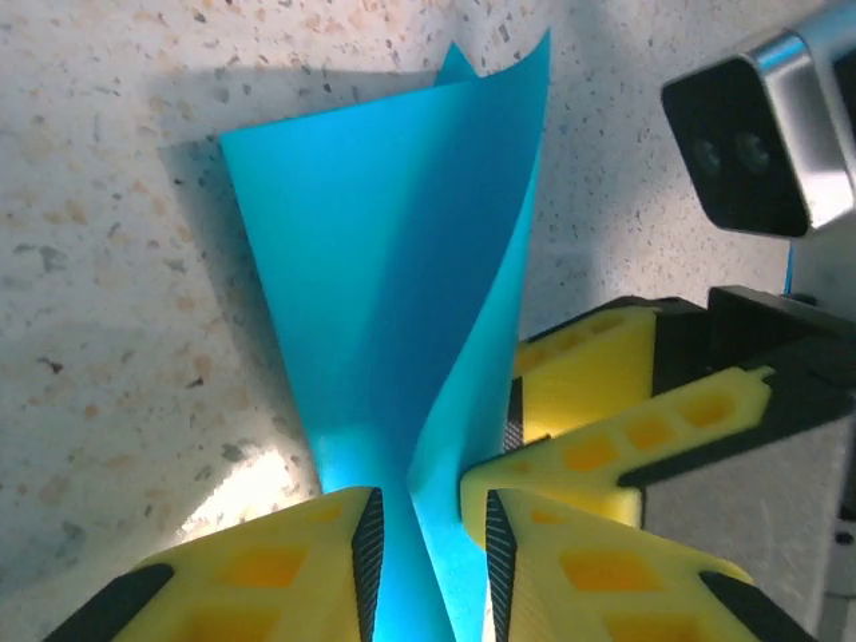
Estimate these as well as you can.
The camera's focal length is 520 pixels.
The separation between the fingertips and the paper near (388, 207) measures 6.1 cm.
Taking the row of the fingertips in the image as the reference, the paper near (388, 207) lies above it.
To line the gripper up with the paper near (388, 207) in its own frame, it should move 1.0 cm to the left and 4.4 cm up.
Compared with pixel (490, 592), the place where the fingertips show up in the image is higher.
